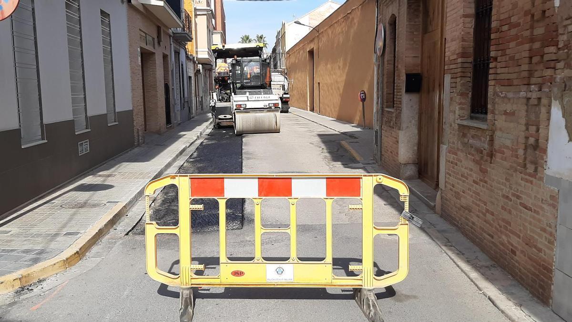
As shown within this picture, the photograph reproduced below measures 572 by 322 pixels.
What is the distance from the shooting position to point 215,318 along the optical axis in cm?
417

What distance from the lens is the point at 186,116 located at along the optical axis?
28.8 m

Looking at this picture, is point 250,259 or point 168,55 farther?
point 168,55

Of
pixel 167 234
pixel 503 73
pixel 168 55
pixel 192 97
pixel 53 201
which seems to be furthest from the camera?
pixel 192 97

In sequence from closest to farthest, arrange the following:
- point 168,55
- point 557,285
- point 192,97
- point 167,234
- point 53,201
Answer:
1. point 557,285
2. point 167,234
3. point 53,201
4. point 168,55
5. point 192,97

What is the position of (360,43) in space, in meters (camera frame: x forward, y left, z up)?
(23.42, -3.47, 5.48)

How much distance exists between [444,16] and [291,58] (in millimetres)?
43679

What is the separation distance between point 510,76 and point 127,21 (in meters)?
12.6

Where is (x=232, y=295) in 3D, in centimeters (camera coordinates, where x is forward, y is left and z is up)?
(469, 50, -125)

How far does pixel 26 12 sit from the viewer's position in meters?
8.16

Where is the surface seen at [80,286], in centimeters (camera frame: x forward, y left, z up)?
(492, 202, -123)

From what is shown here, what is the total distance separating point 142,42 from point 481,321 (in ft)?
51.5

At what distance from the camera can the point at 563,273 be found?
12.9 feet

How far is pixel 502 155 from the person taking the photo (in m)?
5.16

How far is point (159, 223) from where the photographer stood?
7.24 m

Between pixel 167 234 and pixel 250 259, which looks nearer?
pixel 250 259

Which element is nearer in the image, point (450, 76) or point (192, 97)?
point (450, 76)

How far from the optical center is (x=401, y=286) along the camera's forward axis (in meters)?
4.85

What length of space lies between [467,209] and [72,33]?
28.6 feet

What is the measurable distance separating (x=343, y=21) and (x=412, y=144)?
18.8m

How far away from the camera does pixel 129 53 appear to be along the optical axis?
15.2 meters

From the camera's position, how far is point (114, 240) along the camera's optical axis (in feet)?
21.3

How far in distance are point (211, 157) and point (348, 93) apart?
13602 millimetres
